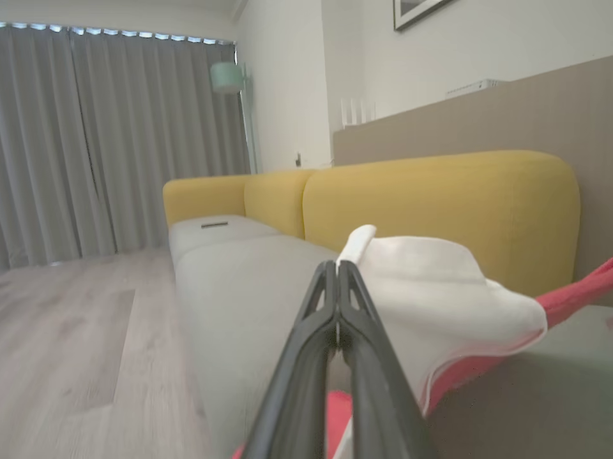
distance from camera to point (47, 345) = 1.39 m
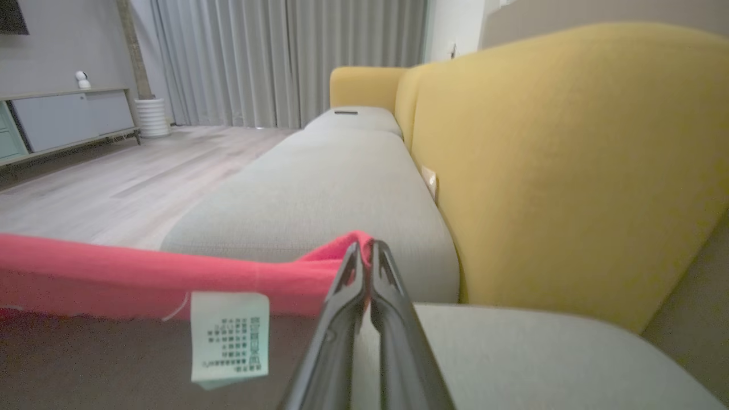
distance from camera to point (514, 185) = 0.38 m
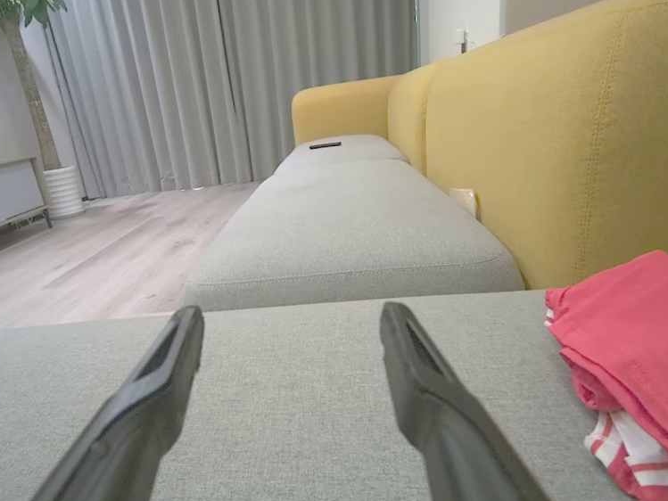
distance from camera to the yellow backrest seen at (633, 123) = 0.55 m
